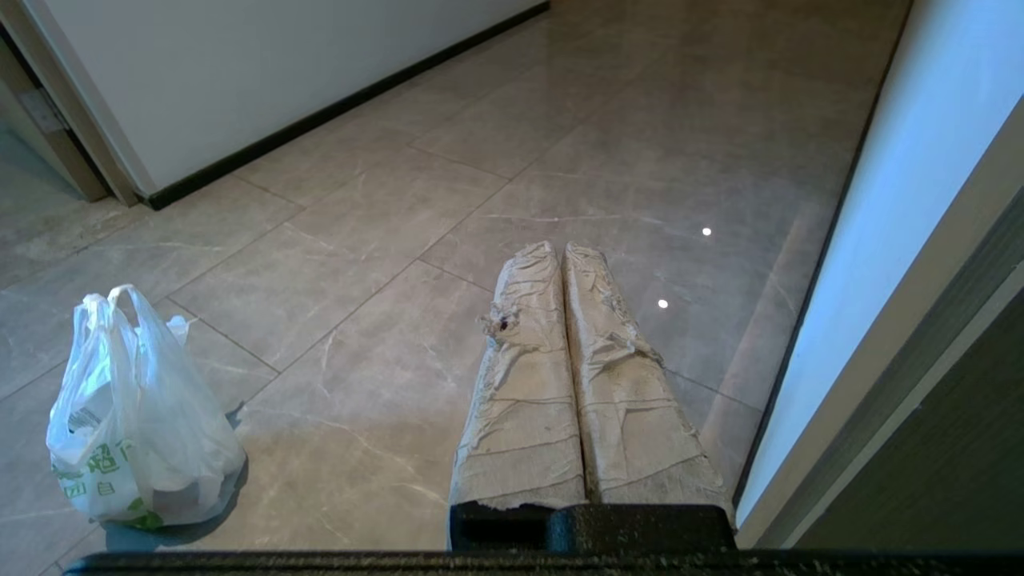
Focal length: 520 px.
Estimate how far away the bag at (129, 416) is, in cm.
73.5
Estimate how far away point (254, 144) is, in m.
1.624
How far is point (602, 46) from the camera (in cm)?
228.3
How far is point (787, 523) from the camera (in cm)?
35.2
